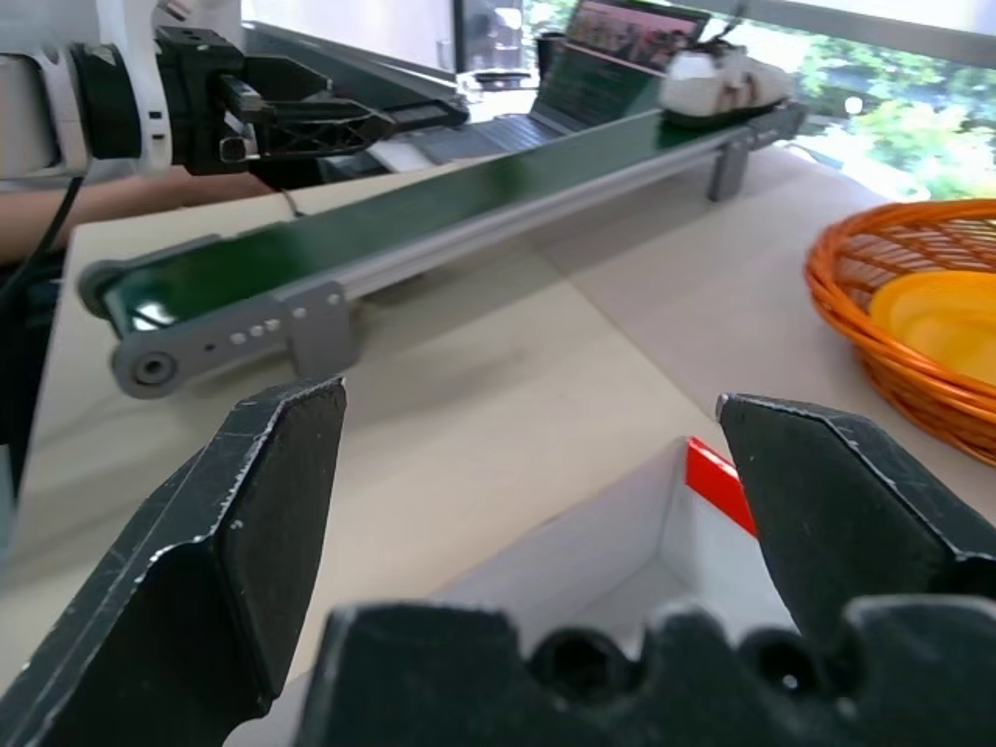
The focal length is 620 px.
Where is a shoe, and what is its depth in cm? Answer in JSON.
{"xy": [713, 86], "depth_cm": 55.8}
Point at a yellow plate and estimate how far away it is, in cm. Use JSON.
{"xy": [939, 312], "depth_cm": 40.9}
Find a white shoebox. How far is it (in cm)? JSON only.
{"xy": [665, 537], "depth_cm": 29.2}
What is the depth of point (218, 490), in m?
0.062
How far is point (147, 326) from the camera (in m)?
0.318
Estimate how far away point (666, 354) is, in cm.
42.5
